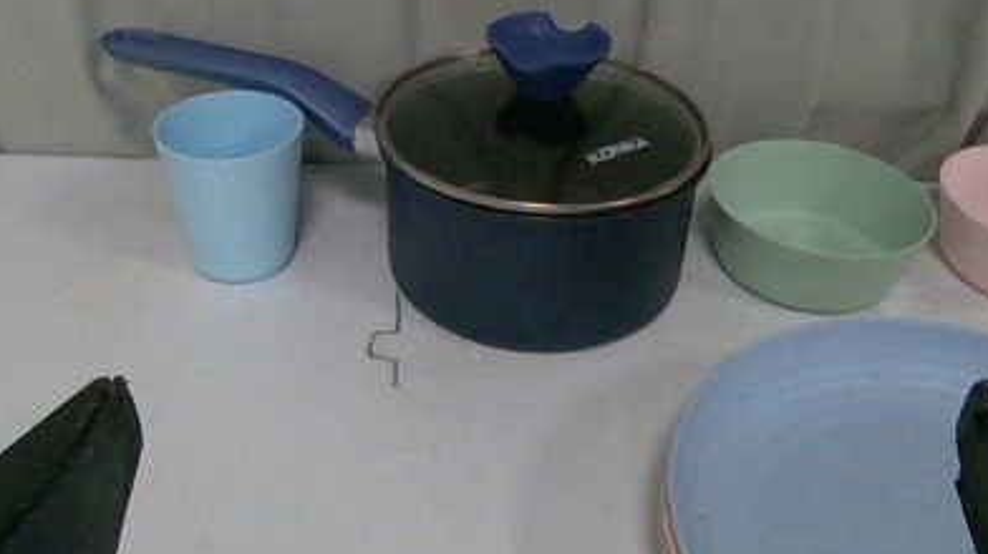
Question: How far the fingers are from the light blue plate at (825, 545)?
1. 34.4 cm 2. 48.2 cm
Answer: 1. 34.4 cm

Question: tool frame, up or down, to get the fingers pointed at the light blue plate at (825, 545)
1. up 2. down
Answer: 2. down

